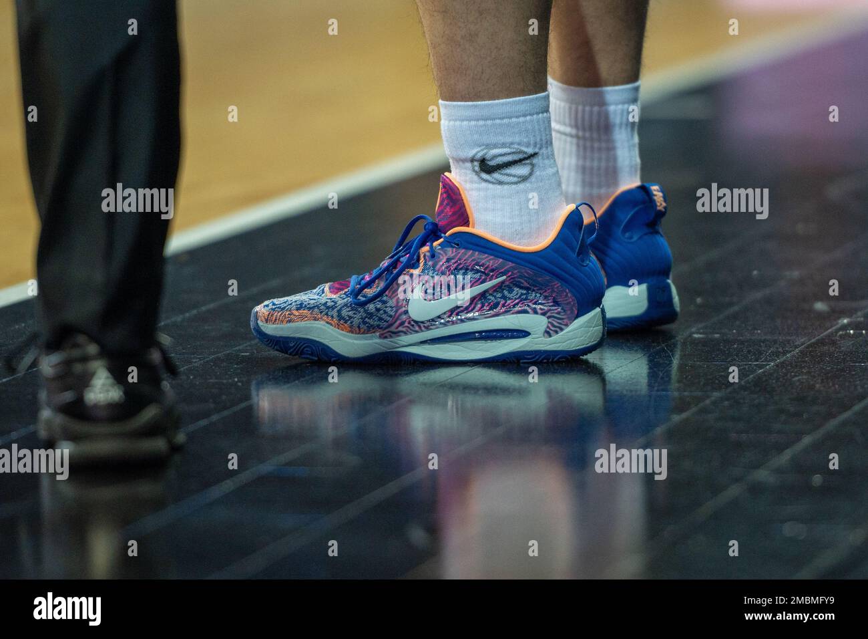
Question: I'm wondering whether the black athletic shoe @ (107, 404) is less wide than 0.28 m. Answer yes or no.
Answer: Yes.

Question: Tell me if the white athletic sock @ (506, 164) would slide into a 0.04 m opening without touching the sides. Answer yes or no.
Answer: No.

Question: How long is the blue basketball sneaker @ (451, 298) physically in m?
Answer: The span of the blue basketball sneaker @ (451, 298) along its longest direction is 0.32 m.

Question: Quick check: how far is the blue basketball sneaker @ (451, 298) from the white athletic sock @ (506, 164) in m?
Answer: The estimated distance from the white athletic sock @ (506, 164) to the blue basketball sneaker @ (451, 298) is 0.13 m.

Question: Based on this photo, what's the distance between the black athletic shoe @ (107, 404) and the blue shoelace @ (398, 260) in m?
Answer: The Euclidean distance from the black athletic shoe @ (107, 404) to the blue shoelace @ (398, 260) measures 0.38 m.

